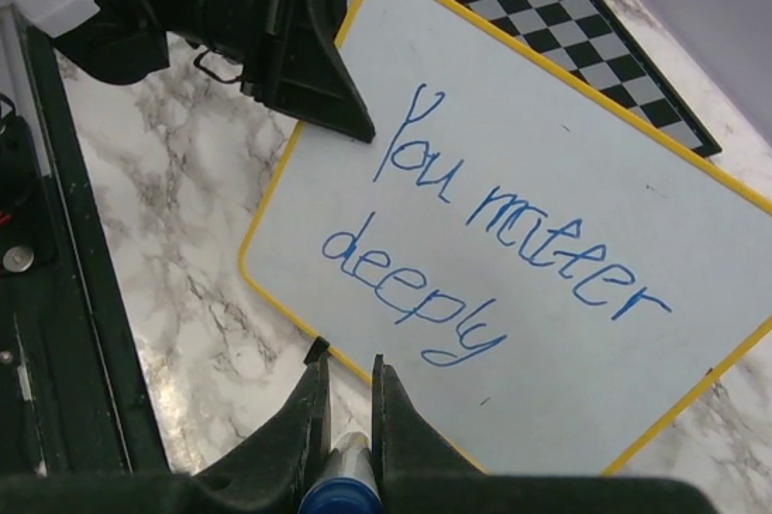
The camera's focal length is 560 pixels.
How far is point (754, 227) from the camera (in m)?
0.331
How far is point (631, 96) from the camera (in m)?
0.616
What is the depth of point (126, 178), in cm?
59.1
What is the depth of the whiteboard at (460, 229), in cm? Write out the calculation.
Physical size ≈ 35.3 cm
Endpoints: (297, 125), (706, 386)
Size in pixels = √((706 - 297)² + (386 - 125)²) = 485 px
Distance = focal length · physical size / size in pixels = 560 · 35.3 / 485 = 40.8 cm
